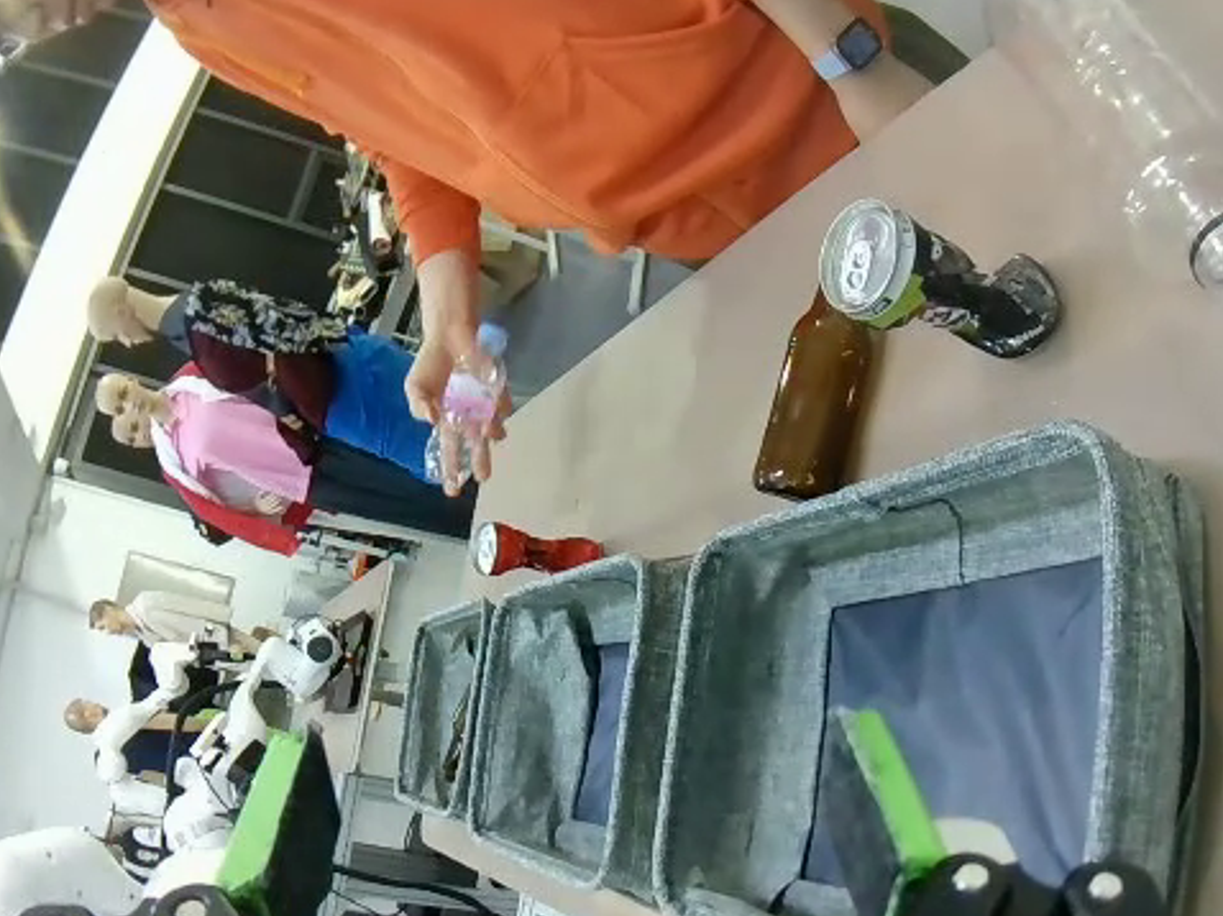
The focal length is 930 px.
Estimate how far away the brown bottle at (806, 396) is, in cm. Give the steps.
True span ≈ 5.4 cm
Edge pixels: (776, 388), (857, 410)
Span in pixels = √((857 − 776)² + (410 − 388)²) = 84 px
Distance from the camera = focal length × true span / span in pixels = 930 × 5.4 / 84 = 59.8 cm
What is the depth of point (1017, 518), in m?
0.413
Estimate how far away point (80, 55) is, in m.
4.929
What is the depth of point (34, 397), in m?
5.059
